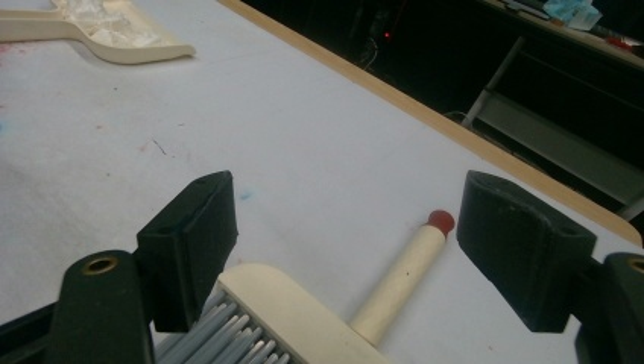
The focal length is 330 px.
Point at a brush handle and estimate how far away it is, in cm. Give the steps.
Pixel: (378, 311)
Opposite edges: (391, 267), (416, 284)
Size in pixels = √((416 - 391)² + (284 - 267)²) = 30 px
Real size ≈ 1.9 cm
Depth = focal length × real size / size in pixels = 330 × 1.9 / 30 = 20.9 cm
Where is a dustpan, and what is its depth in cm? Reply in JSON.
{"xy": [25, 25], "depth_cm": 32.0}
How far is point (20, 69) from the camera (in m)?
0.30
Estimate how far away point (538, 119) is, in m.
1.45
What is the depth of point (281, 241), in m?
0.24
